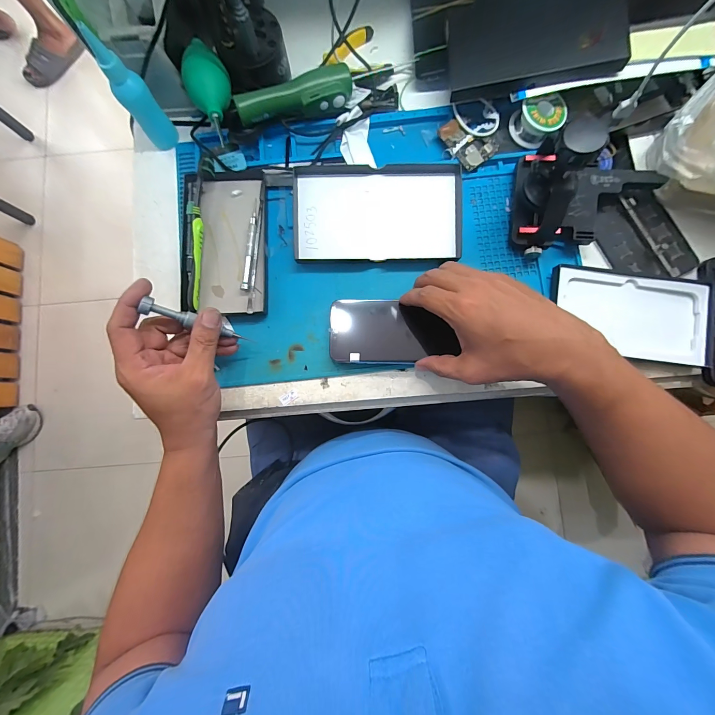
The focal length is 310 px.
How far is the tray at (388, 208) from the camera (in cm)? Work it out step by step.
Edge pixels: (293, 213), (461, 213)
Physical size parallel to the image plane ≈ 20.2 cm
Size in the image = 461 − 293 = 168 px
Distance = focal length × physical size / size in the image = 310 × 20.2 / 168 = 37.3 cm
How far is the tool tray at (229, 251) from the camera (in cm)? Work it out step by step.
Edge pixels: (224, 173), (224, 314)
Physical size parallel to the image plane ≈ 16.6 cm
Size in the image = 314 − 173 = 141 px
Distance = focal length × physical size / size in the image = 310 × 16.6 / 141 = 36.5 cm
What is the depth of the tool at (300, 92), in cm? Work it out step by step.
Edge pixels: (234, 109), (352, 84)
Physical size parallel to the image plane ≈ 13.9 cm
Size in the image = √((352 − 234)² + (109 − 84)²) = 121 px
Distance = focal length × physical size / size in the image = 310 × 13.9 / 121 = 35.6 cm
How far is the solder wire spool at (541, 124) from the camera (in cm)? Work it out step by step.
Edge pixels: (509, 121), (566, 121)
Physical size parallel to the image plane ≈ 6.9 cm
Size in the image = 566 − 509 = 57 px
Distance = focal length × physical size / size in the image = 310 × 6.9 / 57 = 37.5 cm
